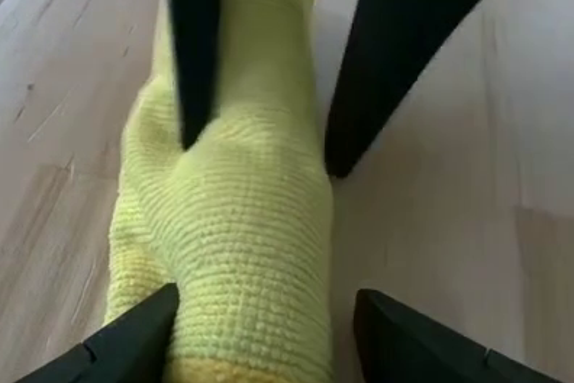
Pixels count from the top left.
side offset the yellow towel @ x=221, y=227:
13 mm left
